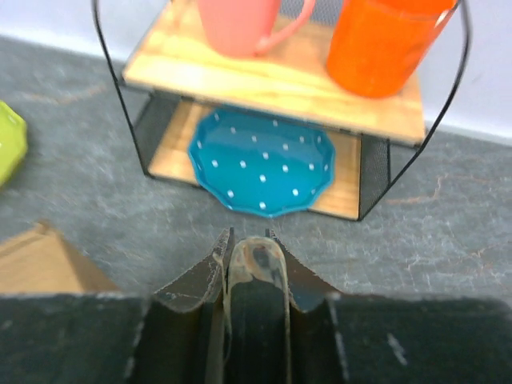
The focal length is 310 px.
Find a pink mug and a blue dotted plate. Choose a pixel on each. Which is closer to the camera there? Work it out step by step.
Pink mug: at (237, 26), depth ≈ 28.2 cm
Blue dotted plate: at (267, 167), depth ≈ 42.6 cm
Comparison: 28.2 < 42.6
Closer: pink mug
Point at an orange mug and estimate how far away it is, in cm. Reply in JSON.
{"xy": [382, 38], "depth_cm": 24.8}
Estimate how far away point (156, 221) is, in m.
0.399
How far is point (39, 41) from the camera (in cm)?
54.7
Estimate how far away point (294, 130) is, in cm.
46.5
